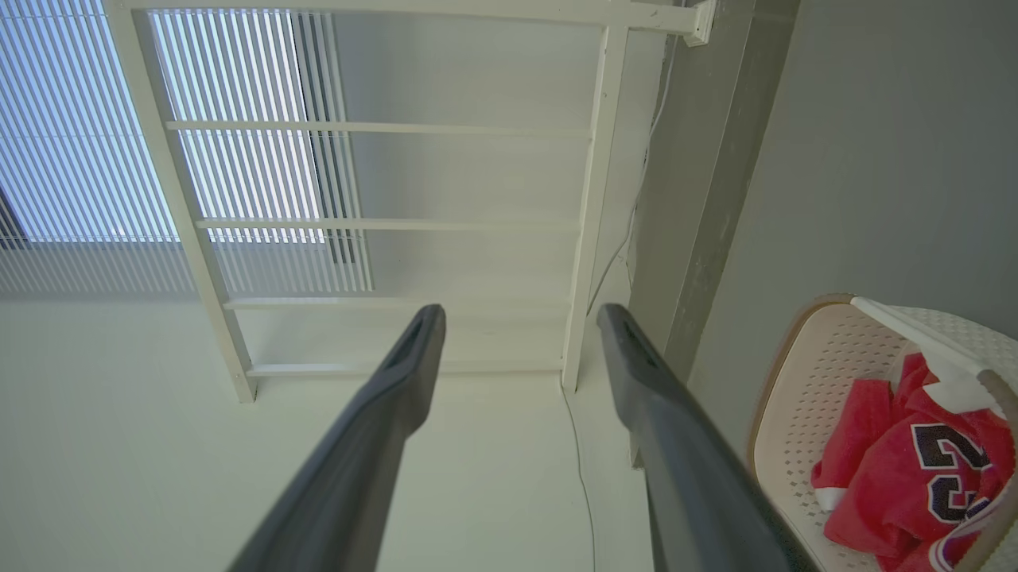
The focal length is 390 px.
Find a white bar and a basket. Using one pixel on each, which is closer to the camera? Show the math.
White bar: pixel (207, 223), depth ≈ 84.8 cm
Basket: pixel (853, 334), depth ≈ 43.3 cm
Comparison: 43.3 < 84.8
Answer: basket
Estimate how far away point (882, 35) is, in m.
0.452
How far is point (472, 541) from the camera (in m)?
0.971
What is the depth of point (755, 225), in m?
0.696
